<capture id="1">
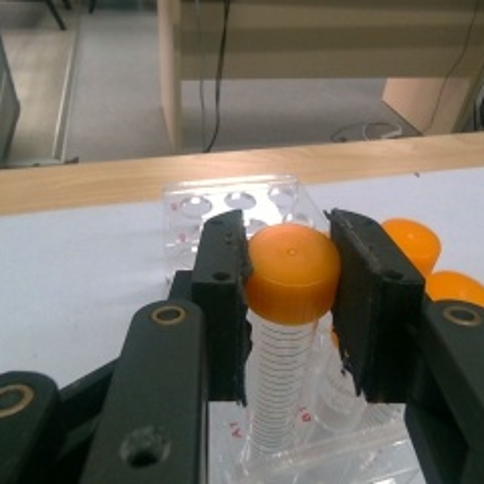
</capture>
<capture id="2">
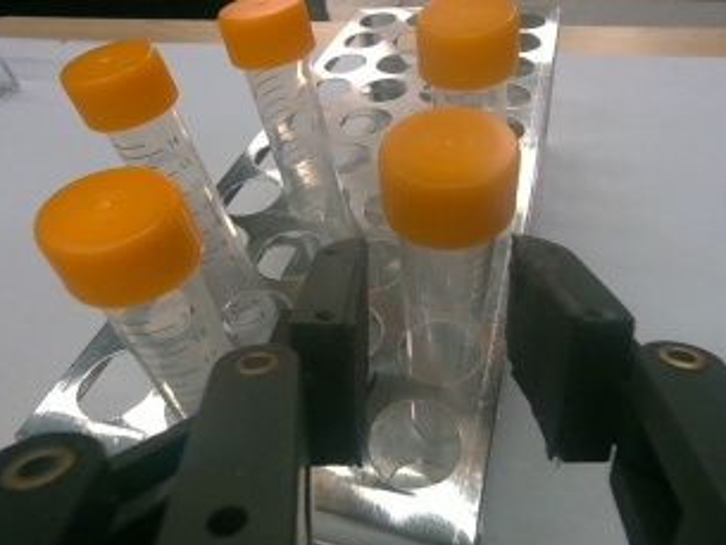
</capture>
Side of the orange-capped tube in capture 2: left.
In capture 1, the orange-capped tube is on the right.
